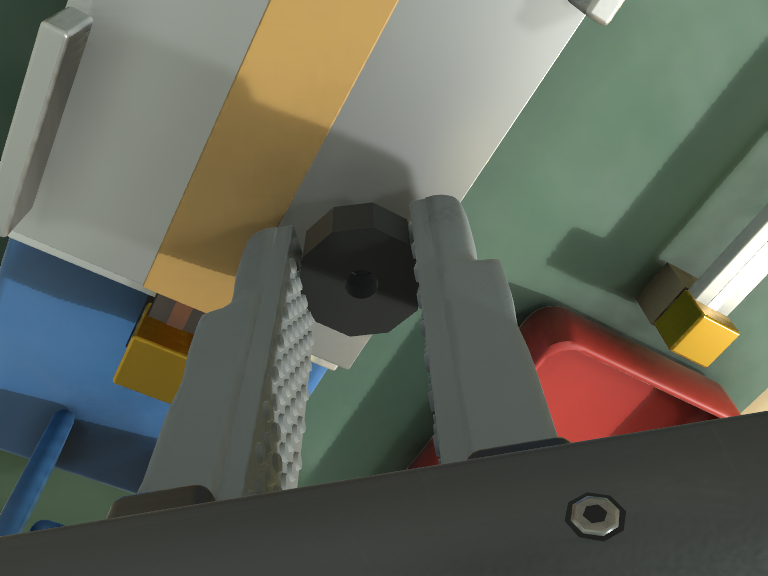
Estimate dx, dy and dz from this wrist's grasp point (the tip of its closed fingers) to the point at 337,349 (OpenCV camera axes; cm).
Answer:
(-0.7, 2.3, 2.2)

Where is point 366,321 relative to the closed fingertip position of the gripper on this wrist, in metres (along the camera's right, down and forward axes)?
(0.001, 0.015, -0.006)

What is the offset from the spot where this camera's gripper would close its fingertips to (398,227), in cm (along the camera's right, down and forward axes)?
(0.8, -0.4, -1.1)

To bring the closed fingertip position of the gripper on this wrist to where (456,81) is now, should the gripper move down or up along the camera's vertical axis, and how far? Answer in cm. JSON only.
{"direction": "up", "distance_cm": 3.3}

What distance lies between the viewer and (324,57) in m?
0.137

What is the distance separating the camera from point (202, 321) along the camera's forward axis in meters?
0.122

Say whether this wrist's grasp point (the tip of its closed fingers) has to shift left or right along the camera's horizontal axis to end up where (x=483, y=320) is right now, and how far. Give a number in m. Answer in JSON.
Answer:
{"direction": "right", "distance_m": 0.020}

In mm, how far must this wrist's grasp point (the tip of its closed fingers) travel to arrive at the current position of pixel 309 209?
15

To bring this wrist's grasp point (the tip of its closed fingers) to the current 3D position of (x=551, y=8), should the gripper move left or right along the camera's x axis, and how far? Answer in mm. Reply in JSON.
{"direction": "right", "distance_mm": 36}

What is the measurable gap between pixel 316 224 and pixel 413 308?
2.6 centimetres

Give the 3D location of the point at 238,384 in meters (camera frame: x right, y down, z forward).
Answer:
(-0.021, 0.014, 0.104)

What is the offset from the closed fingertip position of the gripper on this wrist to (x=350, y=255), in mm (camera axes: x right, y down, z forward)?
(-2, 1, -14)

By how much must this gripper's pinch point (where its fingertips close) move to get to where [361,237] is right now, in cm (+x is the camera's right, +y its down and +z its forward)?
(0.1, -0.2, -1.6)

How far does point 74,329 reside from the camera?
0.195 meters

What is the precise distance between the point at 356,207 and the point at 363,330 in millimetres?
26

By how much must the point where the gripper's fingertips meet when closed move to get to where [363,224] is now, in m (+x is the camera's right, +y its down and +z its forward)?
(0.001, -0.005, -0.016)

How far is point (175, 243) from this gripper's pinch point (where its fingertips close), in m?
0.042

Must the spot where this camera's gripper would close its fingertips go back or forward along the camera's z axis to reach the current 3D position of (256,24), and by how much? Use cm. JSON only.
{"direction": "back", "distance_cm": 1.9}

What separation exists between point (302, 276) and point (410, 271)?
2.1cm

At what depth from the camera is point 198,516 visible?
67mm
